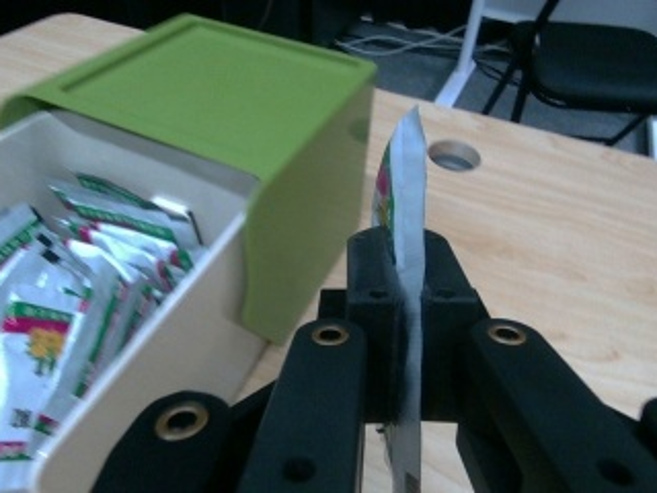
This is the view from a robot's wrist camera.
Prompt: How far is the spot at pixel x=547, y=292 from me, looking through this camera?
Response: 0.305 m

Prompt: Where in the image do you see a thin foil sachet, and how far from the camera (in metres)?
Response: x=403, y=194, 0.088 m

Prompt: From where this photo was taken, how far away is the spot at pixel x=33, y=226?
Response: 0.231 m

